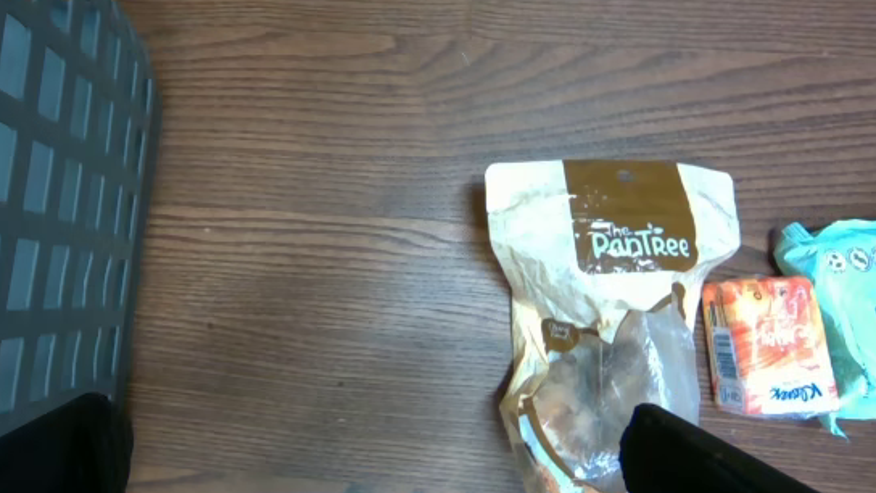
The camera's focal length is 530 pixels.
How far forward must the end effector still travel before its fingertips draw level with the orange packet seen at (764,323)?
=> 0.171 metres
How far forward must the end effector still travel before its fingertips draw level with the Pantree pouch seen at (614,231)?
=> 0.184 metres
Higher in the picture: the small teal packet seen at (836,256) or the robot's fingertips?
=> the small teal packet seen at (836,256)
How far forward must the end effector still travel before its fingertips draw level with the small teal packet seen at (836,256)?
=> 0.195 metres
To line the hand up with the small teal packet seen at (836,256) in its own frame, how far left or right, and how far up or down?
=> right by 0.269 metres, down by 0.067 metres
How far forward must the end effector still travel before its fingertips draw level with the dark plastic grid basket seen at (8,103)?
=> 0.107 metres
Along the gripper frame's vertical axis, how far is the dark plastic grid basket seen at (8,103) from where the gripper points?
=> up by 0.037 metres
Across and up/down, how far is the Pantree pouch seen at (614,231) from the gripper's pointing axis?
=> right by 0.131 metres, down by 0.046 metres
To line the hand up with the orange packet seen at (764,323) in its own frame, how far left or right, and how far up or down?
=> right by 0.221 metres, down by 0.097 metres
